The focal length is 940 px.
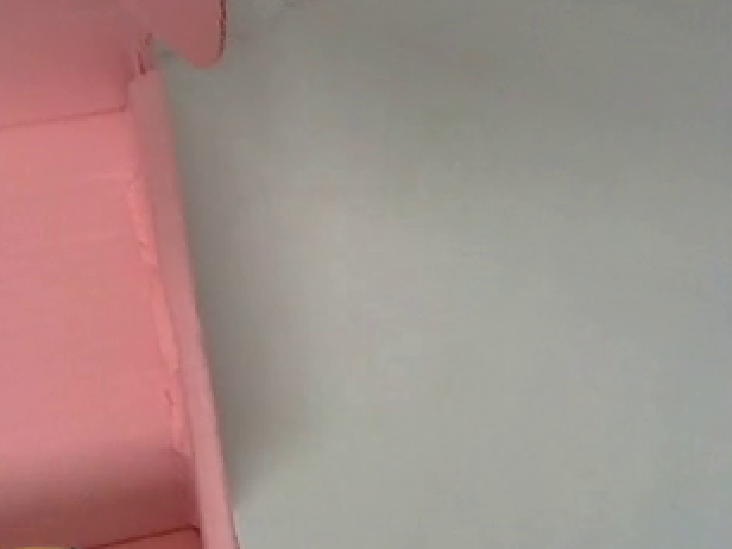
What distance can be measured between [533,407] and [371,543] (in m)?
0.053

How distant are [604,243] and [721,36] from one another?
0.211 ft

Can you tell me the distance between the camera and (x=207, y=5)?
13.2 cm

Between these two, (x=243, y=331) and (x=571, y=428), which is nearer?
(x=243, y=331)

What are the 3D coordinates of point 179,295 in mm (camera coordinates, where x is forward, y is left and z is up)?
(187, 38, -4)

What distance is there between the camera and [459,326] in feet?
0.770

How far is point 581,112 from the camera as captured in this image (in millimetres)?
242

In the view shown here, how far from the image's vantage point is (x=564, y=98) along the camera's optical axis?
0.241 m

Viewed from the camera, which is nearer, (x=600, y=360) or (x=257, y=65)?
(x=257, y=65)

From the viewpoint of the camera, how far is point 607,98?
244mm

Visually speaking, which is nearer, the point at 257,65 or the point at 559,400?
the point at 257,65

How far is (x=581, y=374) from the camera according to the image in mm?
243

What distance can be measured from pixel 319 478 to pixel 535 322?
6.7 cm

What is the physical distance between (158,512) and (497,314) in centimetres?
9.6

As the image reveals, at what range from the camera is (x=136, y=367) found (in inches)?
8.44

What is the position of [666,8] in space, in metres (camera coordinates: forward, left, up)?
(0.248, -0.078, 0.070)

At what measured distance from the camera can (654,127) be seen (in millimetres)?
247

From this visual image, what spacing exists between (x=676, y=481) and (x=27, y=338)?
16.9 cm

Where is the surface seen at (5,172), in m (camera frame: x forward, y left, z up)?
(0.206, 0.081, 0.023)

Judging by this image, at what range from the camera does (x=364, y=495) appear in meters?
0.229
